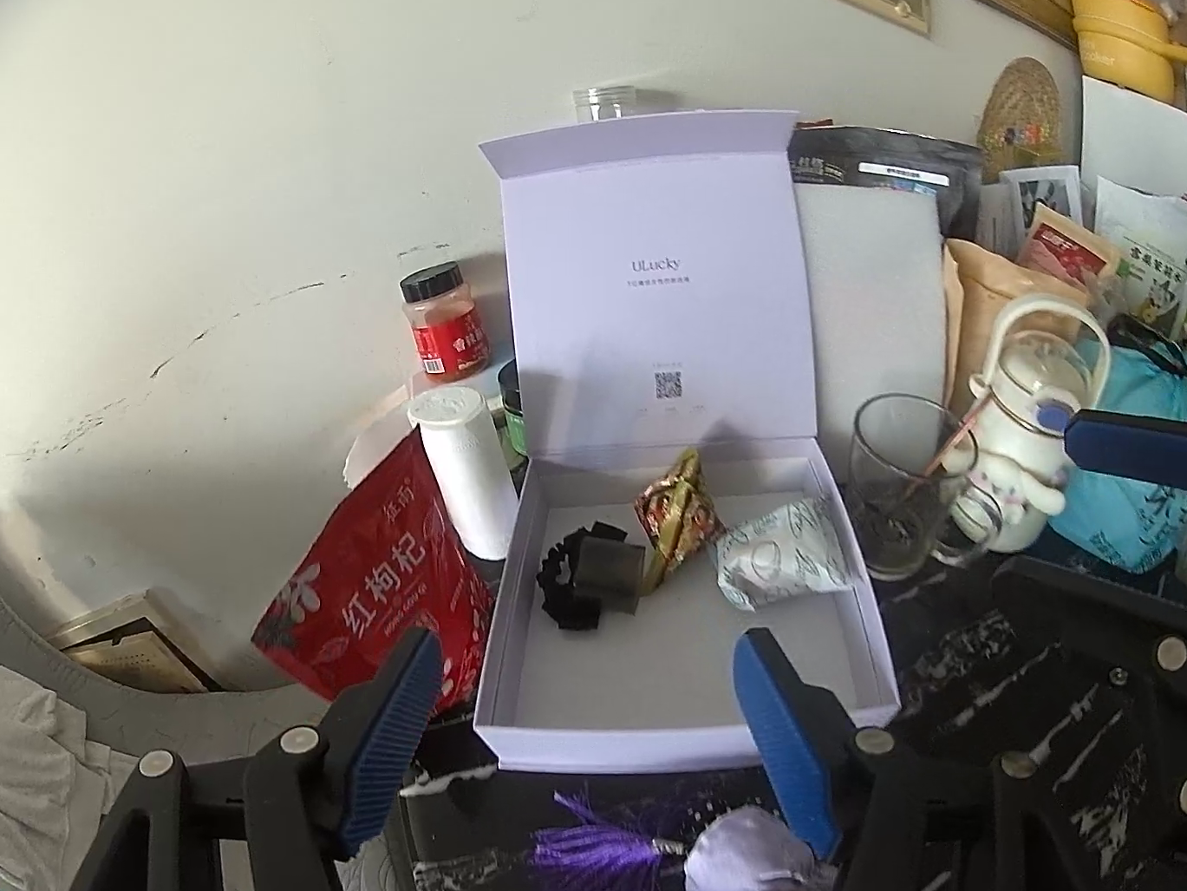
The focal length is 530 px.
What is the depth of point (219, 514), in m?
0.559
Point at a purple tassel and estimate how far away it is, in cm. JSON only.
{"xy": [596, 860], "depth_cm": 23.7}
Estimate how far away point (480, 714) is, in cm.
26.3
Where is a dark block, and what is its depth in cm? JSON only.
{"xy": [590, 578], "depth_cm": 34.0}
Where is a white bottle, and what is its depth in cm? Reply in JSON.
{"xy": [466, 481], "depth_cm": 36.6}
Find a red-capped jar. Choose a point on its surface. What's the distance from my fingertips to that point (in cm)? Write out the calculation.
Where the fingertips would meet: pixel (587, 626), depth: about 13.1 cm
Red-capped jar: pixel (445, 326), depth: about 47.4 cm
Forward = object depth - fingertip depth = 47.4 - 13.1 = 34.3 cm
Right of the fingertips: about -13.5 cm
Down from the fingertips: about -18.6 cm
Total distance = sqrt(forward^2 + right^2 + down^2) = sqrt(34.3^2 + (-13.5)^2 + (-18.6)^2) = 41.3 cm
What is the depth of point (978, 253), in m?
0.316
